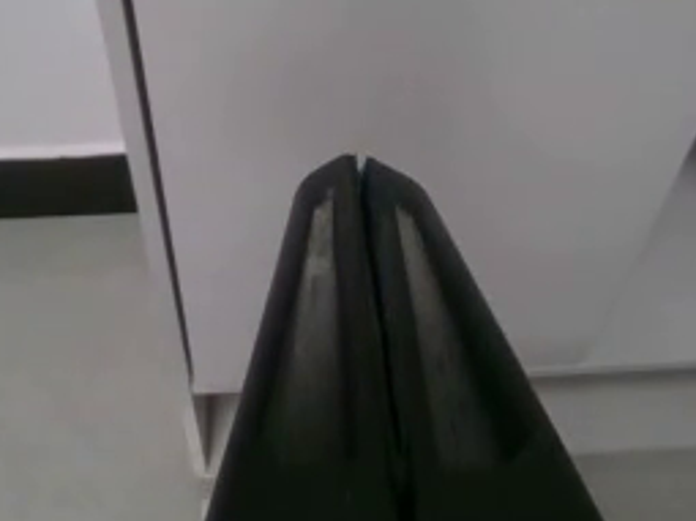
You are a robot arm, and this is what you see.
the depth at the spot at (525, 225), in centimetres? I'd estimate 39.3 centimetres.
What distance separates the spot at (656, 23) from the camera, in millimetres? About 310 millimetres from the camera.
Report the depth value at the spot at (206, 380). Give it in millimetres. Close to 463 millimetres.
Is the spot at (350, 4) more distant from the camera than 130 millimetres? yes
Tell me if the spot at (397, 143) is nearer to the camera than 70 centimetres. yes
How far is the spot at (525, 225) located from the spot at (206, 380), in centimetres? About 18.4 centimetres.
